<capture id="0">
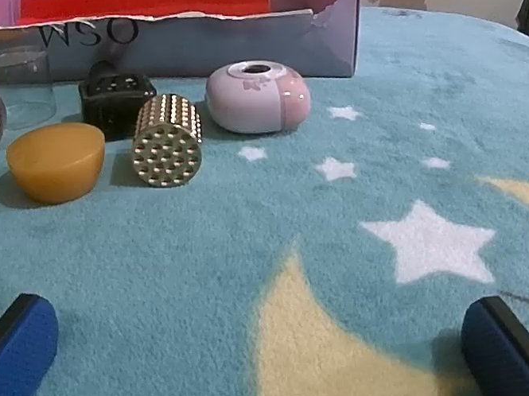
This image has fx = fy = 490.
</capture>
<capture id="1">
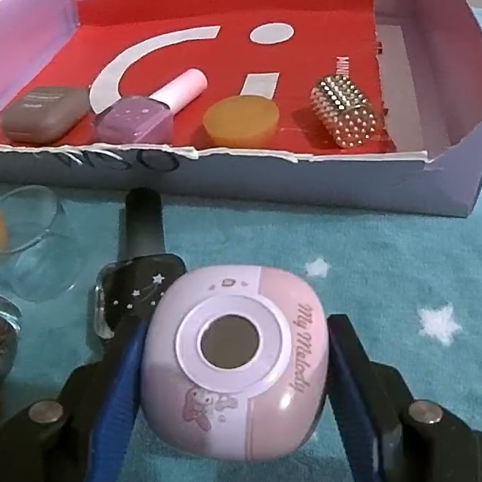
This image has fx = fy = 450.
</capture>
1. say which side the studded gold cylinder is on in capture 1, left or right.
Right
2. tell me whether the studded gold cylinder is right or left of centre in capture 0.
Left
